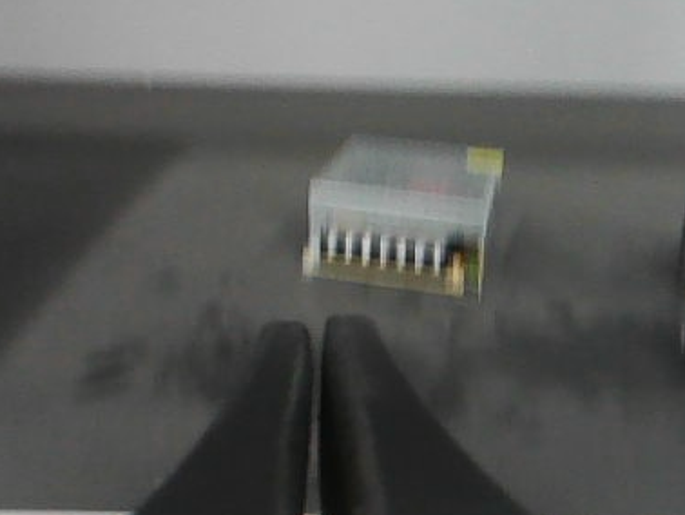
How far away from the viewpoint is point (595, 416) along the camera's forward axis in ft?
1.206

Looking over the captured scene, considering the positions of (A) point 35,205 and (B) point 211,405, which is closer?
(B) point 211,405

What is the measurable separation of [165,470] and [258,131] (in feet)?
1.529

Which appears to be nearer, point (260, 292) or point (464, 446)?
point (464, 446)

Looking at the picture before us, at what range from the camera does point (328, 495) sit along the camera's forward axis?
0.111 metres

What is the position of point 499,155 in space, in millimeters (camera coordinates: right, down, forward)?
(125, -82, 715)

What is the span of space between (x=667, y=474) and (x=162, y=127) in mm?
531

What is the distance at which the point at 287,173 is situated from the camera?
64.5 centimetres

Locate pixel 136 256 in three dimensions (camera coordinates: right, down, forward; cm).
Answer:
(-11.3, -0.1, 49.3)

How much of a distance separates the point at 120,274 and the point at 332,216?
4.56 inches

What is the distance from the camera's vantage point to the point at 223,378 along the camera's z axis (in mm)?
379

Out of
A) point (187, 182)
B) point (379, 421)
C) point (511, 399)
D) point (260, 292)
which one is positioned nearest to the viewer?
point (379, 421)

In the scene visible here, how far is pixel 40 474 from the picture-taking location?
1.046ft

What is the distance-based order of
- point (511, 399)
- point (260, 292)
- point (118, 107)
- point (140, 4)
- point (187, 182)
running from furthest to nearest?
1. point (140, 4)
2. point (118, 107)
3. point (187, 182)
4. point (260, 292)
5. point (511, 399)

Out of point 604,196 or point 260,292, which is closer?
point 260,292

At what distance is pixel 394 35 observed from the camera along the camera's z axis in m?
0.948

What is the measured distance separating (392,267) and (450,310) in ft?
0.144

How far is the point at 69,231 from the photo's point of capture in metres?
0.525

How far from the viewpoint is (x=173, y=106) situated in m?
0.826

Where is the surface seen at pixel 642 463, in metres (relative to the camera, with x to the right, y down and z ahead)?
(0.108, 0.073, 0.341)

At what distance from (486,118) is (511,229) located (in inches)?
11.48

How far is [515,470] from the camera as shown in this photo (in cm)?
33.3

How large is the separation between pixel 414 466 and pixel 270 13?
2.941 ft
